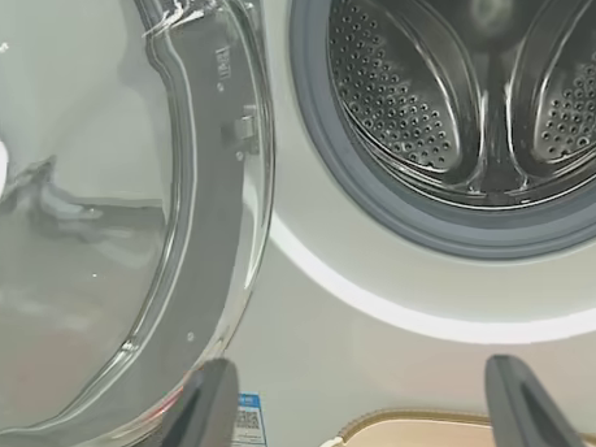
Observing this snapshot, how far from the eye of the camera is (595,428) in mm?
573

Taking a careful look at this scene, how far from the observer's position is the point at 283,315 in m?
0.58

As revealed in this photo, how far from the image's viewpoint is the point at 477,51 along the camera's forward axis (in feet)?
2.58

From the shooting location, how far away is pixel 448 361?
1.869ft

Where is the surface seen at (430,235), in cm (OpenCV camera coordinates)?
(11.6, 1.2, 54.8)

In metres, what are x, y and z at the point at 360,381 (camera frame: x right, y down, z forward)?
(0.060, 0.152, 0.593)

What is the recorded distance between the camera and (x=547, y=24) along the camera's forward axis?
0.76 meters

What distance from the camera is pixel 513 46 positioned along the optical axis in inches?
30.53

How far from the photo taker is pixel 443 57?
79.8 cm

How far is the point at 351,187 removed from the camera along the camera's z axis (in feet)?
1.78

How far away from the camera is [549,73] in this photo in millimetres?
783
